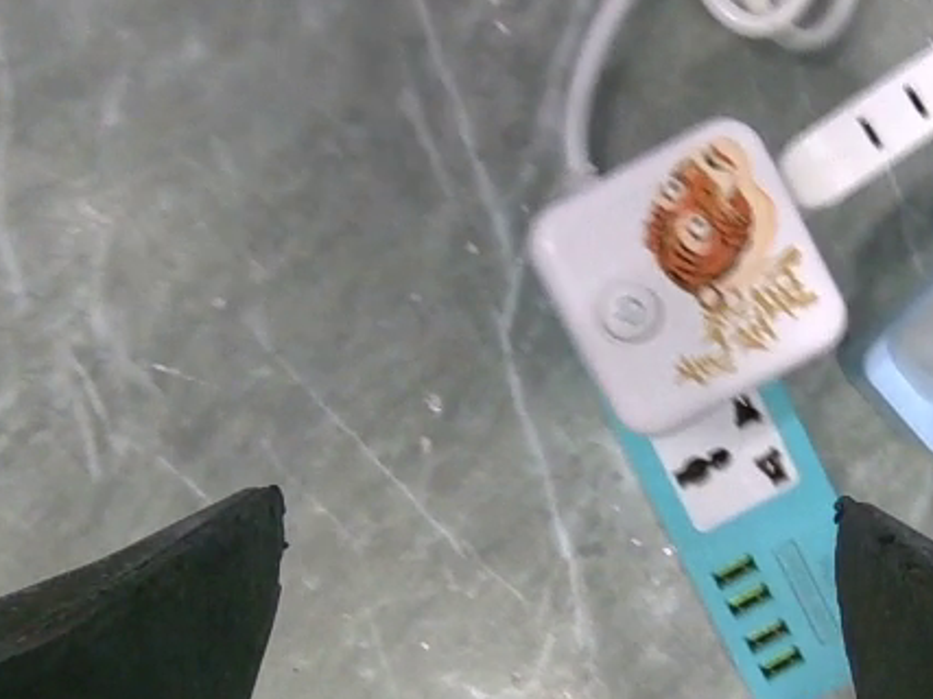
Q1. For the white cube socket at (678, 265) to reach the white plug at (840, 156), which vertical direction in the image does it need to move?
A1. up

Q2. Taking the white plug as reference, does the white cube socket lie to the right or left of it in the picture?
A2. left

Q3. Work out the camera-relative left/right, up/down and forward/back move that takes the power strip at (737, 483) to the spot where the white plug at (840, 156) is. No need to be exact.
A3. right: 14 millimetres / up: 79 millimetres / back: 61 millimetres

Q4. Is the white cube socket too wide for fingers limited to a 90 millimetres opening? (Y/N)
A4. N

